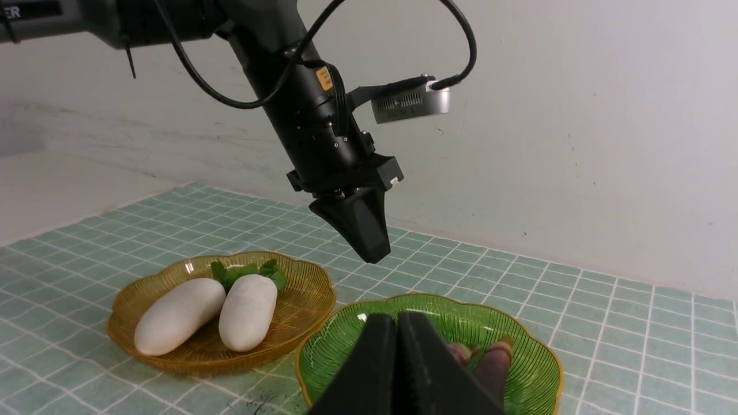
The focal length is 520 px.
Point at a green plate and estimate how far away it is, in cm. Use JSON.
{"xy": [470, 323], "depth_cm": 57.9}
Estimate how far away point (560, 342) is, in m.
0.604
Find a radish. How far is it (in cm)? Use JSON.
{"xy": [188, 306], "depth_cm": 57.7}
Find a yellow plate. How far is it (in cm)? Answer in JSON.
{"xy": [296, 304], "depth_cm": 65.4}
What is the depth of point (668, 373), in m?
0.555
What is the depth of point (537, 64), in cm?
73.4
